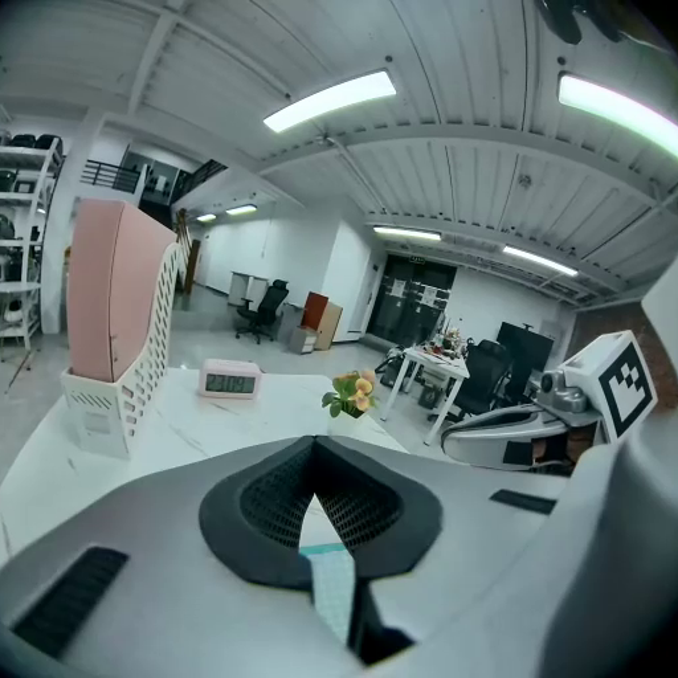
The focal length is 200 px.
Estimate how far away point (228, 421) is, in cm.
35.5
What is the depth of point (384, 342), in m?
4.602
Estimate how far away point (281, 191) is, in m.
3.045
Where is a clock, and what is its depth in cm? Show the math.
Location: (221, 378)
Edge pixels: (201, 377), (260, 380)
Size in pixels = √((260 − 201)² + (380 − 377)²) = 59 px
Real size ≈ 13.0 cm
Depth = focal length × real size / size in pixels = 200 × 13.0 / 59 = 44.1 cm
